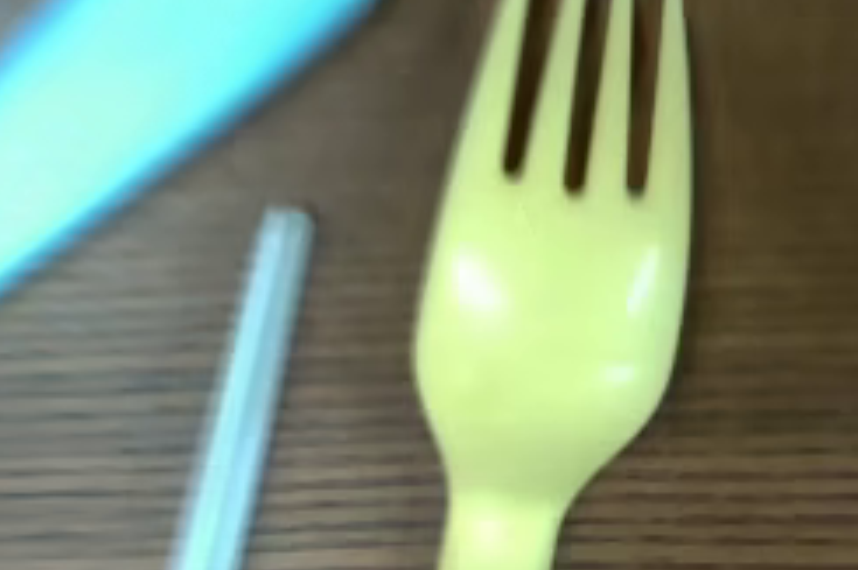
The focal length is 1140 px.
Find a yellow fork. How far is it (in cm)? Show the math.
Position in the image: (562, 264)
Endpoints: (417, 371), (646, 422)
Size in the image = sqrt((646 - 417)**2 + (422 - 371)**2) = 235 px
Physical size ~ 2.4 cm
Depth = focal length * physical size / size in the image = 1140 * 2.4 / 235 = 11.6 cm
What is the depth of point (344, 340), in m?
0.127
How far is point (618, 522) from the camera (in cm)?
12.7
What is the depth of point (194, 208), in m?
0.126
